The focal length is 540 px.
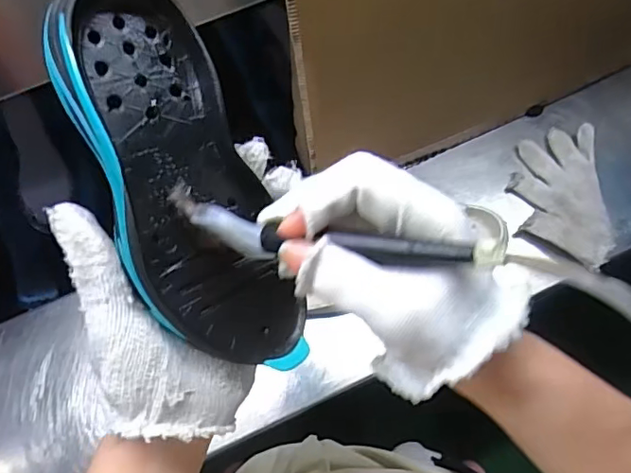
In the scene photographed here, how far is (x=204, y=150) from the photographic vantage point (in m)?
0.287

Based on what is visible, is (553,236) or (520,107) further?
(520,107)

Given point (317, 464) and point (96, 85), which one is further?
point (317, 464)

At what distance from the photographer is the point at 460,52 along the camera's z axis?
0.672 metres

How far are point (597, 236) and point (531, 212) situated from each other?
7.9 centimetres

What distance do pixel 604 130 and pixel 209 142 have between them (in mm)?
622

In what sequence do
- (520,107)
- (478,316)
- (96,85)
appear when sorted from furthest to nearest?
(520,107), (96,85), (478,316)

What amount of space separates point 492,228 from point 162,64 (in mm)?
453

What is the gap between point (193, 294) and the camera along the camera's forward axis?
0.939ft

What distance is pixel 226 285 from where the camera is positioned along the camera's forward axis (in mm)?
303

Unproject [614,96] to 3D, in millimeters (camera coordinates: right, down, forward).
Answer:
(412, -194, 751)

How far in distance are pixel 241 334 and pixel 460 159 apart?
492 mm

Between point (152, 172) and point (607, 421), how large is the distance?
0.243 meters

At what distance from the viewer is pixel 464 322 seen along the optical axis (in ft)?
0.743

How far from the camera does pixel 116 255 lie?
10.57 inches

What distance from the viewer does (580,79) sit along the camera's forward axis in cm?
73.0

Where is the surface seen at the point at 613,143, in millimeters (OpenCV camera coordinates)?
(392, -122, 717)

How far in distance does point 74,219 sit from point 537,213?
56.3cm

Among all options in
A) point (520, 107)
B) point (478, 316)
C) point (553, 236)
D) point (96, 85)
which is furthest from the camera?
point (520, 107)

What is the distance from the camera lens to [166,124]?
278mm

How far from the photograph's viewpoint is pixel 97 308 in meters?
0.265

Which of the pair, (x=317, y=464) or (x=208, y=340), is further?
(x=317, y=464)

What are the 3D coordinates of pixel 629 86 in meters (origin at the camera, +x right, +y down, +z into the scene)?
(0.438, -0.209, 0.760)
